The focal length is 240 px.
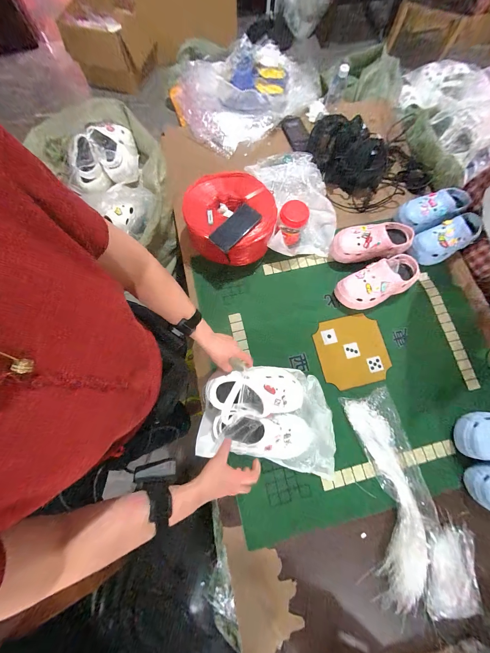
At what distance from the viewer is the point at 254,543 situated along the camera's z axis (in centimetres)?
62.6

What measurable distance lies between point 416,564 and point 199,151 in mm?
1488

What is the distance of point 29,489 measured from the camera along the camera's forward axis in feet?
0.677

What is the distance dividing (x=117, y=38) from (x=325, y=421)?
278.1 cm

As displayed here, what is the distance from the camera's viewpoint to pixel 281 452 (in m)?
0.601

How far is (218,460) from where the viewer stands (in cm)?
46.5

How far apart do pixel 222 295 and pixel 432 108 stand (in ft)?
4.033

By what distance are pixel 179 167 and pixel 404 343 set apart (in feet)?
3.716

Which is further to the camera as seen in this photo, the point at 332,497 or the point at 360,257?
the point at 360,257

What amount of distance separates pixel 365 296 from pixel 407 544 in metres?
0.665

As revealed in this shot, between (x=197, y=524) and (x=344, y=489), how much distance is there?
2.018 ft

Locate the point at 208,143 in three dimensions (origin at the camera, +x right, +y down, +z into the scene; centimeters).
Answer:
(-14.5, -72.8, 94.8)

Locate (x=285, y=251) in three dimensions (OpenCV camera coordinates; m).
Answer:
(0.134, -0.249, 0.790)

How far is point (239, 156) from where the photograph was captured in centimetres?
90.2

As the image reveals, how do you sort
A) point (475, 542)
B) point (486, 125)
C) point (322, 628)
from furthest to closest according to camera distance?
point (486, 125) > point (475, 542) > point (322, 628)

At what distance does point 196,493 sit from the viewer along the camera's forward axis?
1.375ft

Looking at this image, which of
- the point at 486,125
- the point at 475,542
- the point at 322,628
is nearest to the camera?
the point at 322,628

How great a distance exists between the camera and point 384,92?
3.531 feet

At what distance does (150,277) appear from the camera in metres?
0.415

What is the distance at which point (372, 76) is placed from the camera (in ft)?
3.414

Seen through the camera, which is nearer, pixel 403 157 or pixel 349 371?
pixel 349 371

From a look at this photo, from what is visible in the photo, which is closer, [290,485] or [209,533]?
[290,485]

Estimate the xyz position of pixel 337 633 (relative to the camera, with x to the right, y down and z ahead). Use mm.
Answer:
(224, 739, 576)
